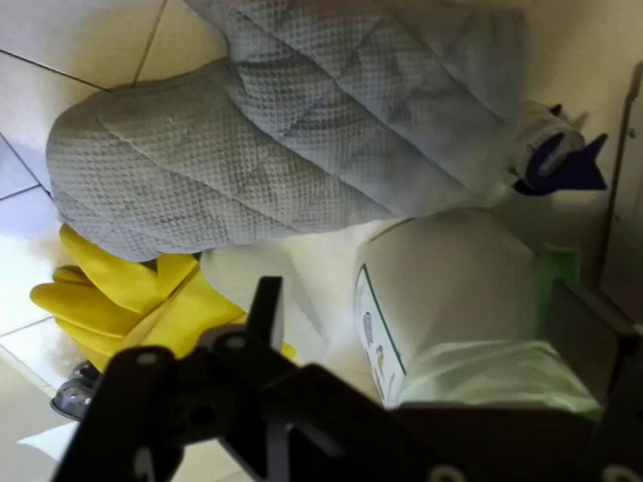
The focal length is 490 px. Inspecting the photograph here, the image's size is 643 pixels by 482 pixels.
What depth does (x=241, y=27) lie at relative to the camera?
278 mm

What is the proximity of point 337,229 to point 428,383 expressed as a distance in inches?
5.44

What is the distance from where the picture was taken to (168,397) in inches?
4.07

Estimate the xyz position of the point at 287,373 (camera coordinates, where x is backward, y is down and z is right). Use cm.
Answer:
(-9.8, 2.6, -0.7)

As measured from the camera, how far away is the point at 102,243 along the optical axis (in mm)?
321

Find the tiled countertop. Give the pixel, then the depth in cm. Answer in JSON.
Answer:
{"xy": [71, 47], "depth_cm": 27.6}

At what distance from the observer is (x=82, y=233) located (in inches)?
12.37

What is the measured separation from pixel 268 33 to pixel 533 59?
0.713 ft

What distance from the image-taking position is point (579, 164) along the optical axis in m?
0.389

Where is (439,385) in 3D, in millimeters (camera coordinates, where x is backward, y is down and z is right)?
(-291, 86, 70)

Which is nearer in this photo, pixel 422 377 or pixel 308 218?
pixel 422 377

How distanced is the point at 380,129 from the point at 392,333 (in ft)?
0.486

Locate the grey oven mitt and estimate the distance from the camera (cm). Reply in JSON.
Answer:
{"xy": [264, 154], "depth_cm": 31.8}

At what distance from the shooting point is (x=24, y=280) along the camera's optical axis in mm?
366

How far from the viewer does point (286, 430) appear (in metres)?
0.094

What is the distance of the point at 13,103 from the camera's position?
11.28 inches

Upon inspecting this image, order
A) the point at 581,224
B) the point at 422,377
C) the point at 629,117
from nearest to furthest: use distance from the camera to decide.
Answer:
the point at 422,377 < the point at 629,117 < the point at 581,224

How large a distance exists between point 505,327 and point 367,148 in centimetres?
14.9

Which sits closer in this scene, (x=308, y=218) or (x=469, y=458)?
(x=469, y=458)
